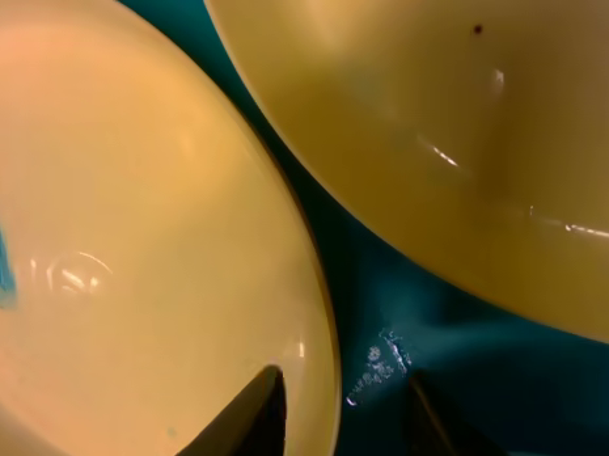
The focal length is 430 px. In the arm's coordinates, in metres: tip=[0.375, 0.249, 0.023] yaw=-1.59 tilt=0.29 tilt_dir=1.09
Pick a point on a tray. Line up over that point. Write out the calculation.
Tray: pixel (451, 341)
Where the gripper would land: (362, 338)
Error right in the image ≈ 0.023 m
Error up in the image ≈ 0.002 m
Image right, in the arm's axes = (cos(yaw), sin(yaw)) = (cos(-1.59), sin(-1.59)) = (-0.019, -1.000)
Image up, in the arm's axes = (-sin(yaw), cos(yaw)) = (1.000, -0.019)
Move = error right × image right + error up × image up = 0.023 × (-0.019, -1.000) + 0.002 × (1.000, -0.019) = (0.002, -0.023) m
Goal = tip + move = (0.375, 0.249) + (0.002, -0.023) = (0.377, 0.226) m
Distance to move = √(0.002² + (-0.023)²) = 0.023 m
Lined up already (within 0.02 m)? 0.023 ≥ 0.02, so no
